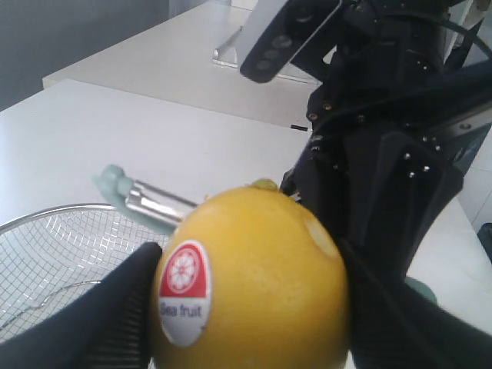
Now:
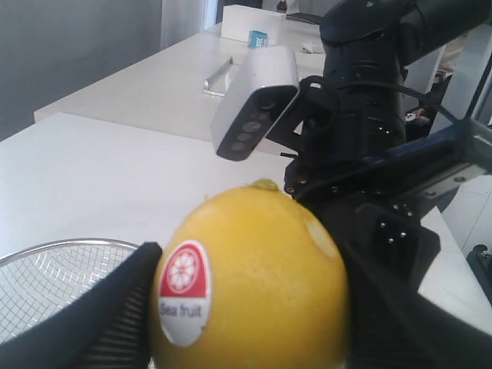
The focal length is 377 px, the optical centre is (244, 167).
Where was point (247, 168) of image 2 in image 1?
[259, 138]
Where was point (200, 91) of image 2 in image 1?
[209, 61]
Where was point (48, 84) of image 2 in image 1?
[55, 51]
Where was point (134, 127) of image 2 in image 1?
[143, 96]
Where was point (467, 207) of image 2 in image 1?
[477, 185]
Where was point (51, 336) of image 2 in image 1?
on the gripper
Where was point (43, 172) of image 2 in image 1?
[52, 139]
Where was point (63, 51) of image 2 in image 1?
[70, 18]
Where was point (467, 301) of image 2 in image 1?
[476, 276]
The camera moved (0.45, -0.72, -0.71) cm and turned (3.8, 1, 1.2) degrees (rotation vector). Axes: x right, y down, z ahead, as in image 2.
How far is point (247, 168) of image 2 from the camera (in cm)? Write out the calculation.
Same point in image 1: (259, 138)
Lens distortion: small
Corrected for the turn = (259, 138) rotated by (-3.8, -1, -1.2) degrees = (252, 163)
Parallax in x = 252 - 247 = 5 px, too small to triangulate
Depth by eye: about 69.8 cm
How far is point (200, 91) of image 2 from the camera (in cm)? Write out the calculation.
Same point in image 1: (209, 61)
Lens distortion: small
Corrected for the turn = (209, 61) rotated by (-3.8, -1, -1.2) degrees = (201, 88)
Parallax in y = 88 - 91 = -3 px, too small to triangulate
Depth by eye: about 110.9 cm
